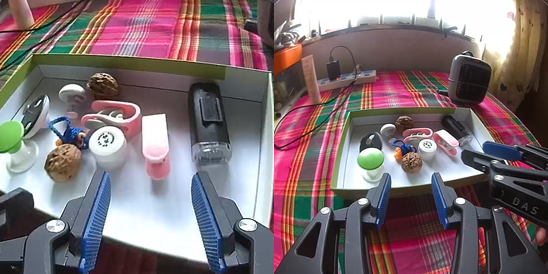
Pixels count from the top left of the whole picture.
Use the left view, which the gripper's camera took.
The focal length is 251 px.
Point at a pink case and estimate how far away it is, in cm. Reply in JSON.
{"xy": [155, 145], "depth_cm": 16.4}
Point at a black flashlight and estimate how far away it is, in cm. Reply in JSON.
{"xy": [209, 122], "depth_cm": 17.2}
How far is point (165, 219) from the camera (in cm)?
15.3
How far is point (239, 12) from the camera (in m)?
0.32
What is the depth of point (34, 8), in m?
0.46
